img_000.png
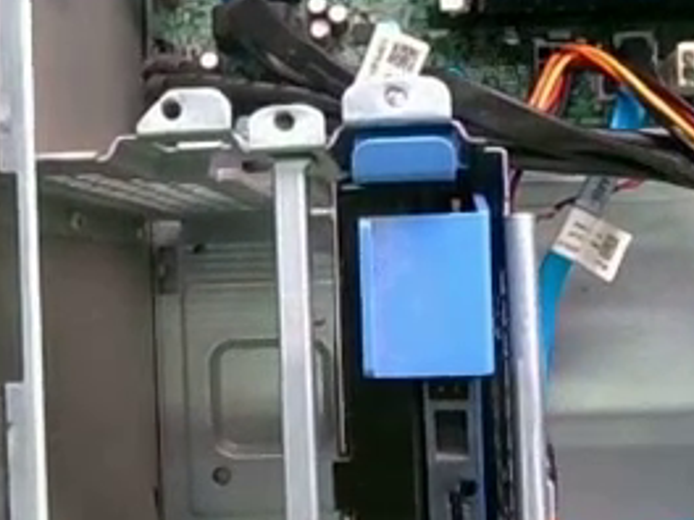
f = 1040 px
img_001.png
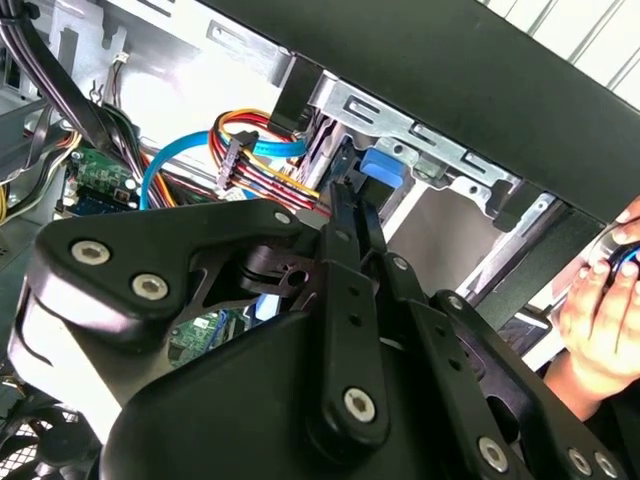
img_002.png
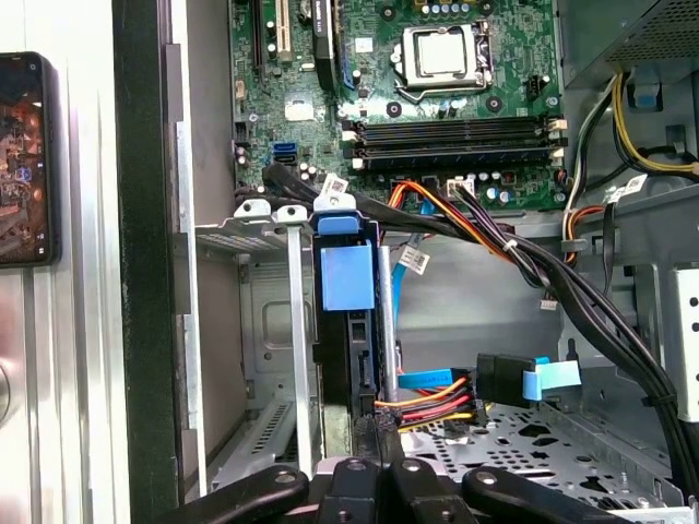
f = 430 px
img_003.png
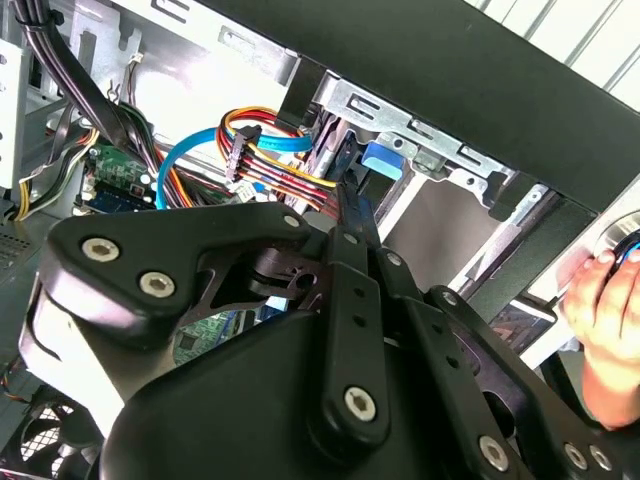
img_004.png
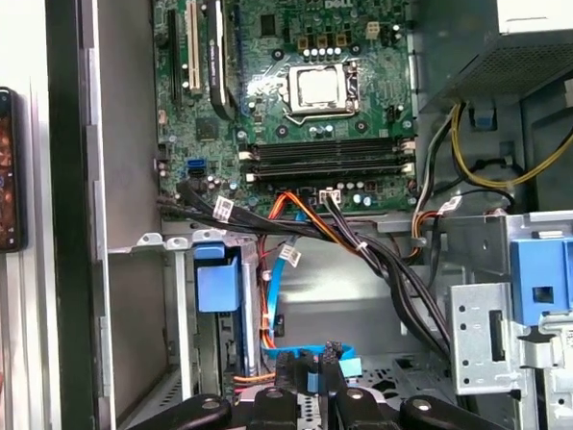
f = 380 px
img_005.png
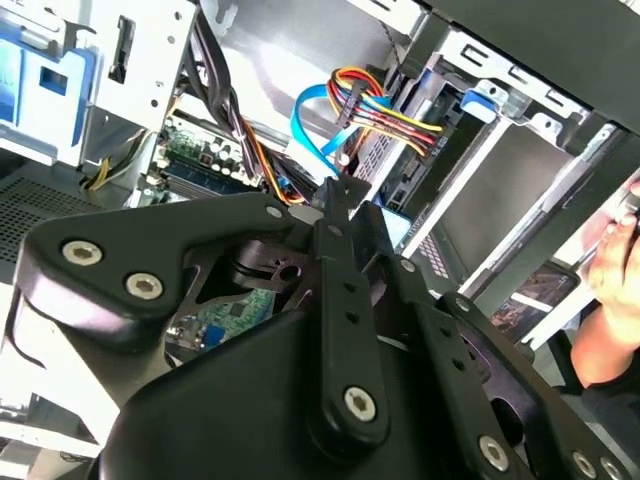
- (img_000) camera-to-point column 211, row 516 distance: 12.6 inches
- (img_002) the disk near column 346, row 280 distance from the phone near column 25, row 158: 12.0 inches
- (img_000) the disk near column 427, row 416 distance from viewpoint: 6.7 inches
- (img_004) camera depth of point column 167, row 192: 14.0 inches
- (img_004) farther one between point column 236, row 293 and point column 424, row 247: point column 424, row 247
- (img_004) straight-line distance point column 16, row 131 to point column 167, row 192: 7.0 inches
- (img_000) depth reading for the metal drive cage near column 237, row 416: 12.7 inches
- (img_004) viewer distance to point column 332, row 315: 14.6 inches
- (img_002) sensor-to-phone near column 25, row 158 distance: 12.9 inches
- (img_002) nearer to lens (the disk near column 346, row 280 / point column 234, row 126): the disk near column 346, row 280
